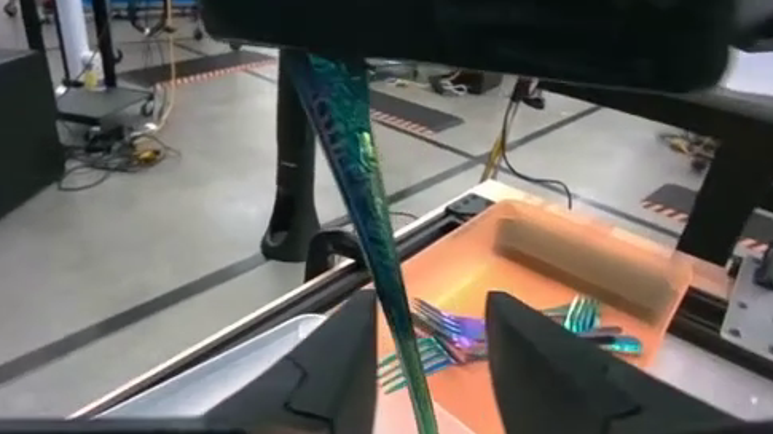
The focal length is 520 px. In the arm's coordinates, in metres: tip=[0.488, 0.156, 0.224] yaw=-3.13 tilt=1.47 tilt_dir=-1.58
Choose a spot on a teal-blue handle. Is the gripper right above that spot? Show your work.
Teal-blue handle: at (368, 203)
Spot straight below the gripper: (434, 311)
Offset right in the picture: about -0.016 m
Offset up in the picture: about 0.001 m
Picture right, in the arm's axes = (cos(yaw), sin(yaw)) = (cos(-3.13), sin(-3.13)) = (-1.000, -0.012)
Picture up, in the arm's axes = (-sin(yaw), cos(yaw)) = (0.012, -1.000)
Move = offset right * picture right + offset up * picture up = -0.016 * (-1.000, -0.012) + 0.001 * (0.012, -1.000) = (0.016, -0.001) m
New position = tip + move = (0.488, 0.156) + (0.016, -0.001) = (0.504, 0.155) m
Length of the move = sqrt(0.016^2 + (-0.001)^2) = 0.016 m
Lined up (within 0.02 m)? 0.016 < 0.02, so yes
